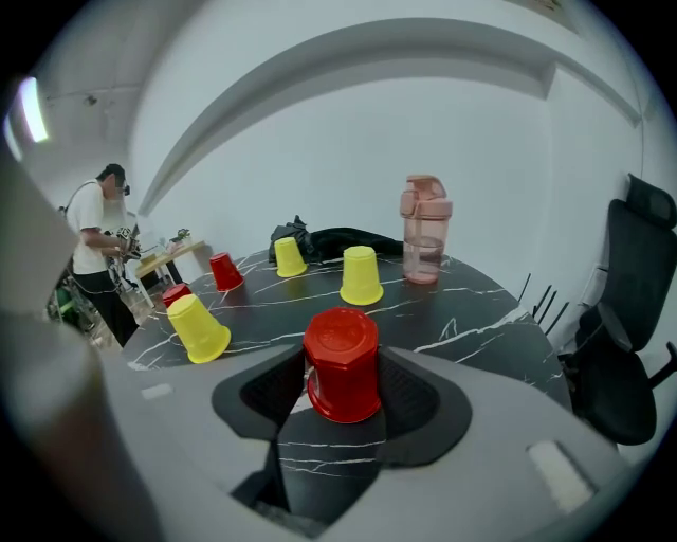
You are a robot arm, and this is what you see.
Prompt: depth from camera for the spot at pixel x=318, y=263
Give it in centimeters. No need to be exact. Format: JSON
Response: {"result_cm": 41}

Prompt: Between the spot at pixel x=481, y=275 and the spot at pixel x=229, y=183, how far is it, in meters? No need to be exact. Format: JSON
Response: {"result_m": 1.24}

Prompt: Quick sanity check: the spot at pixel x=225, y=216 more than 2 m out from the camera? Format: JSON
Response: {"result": false}

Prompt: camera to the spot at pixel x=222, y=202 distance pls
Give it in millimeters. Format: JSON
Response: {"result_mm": 882}

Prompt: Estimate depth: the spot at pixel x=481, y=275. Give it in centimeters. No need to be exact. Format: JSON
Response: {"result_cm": 27}

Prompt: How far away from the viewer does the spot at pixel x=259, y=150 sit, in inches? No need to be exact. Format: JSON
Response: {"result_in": 25}

